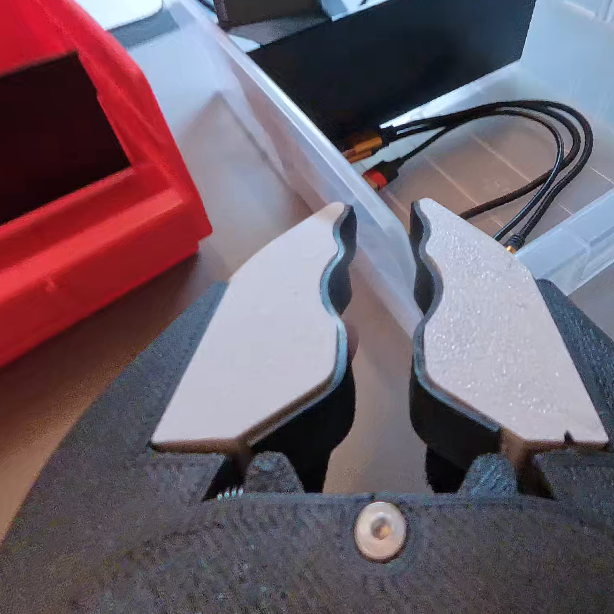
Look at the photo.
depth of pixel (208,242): 0.250 m
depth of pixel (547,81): 0.251 m
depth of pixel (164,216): 0.196 m
